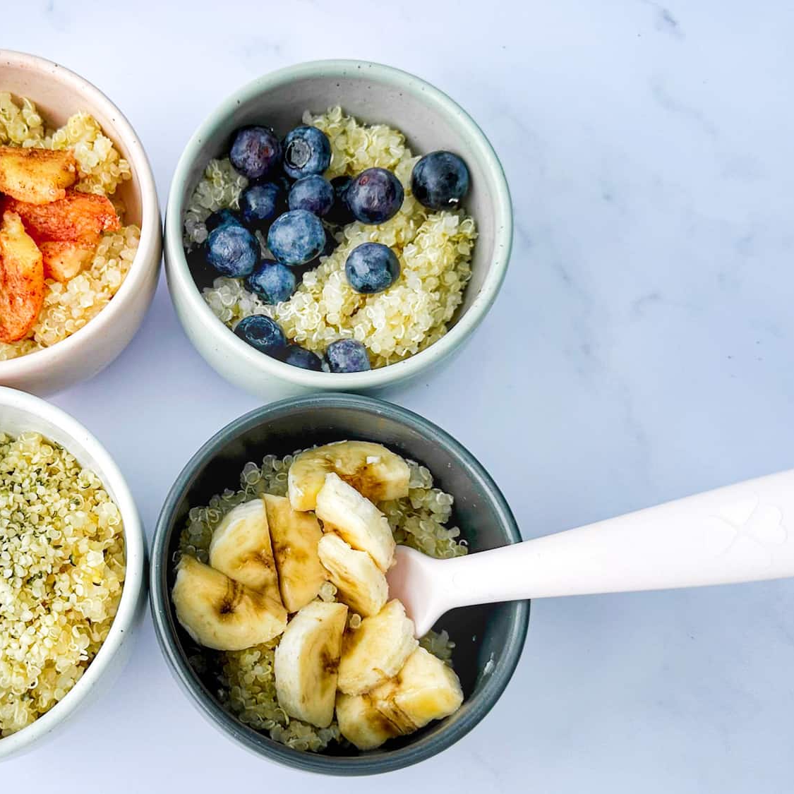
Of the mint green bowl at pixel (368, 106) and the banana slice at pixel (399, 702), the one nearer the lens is the banana slice.
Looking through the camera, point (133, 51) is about 42 cm away.
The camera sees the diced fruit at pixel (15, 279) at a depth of 36 cm.
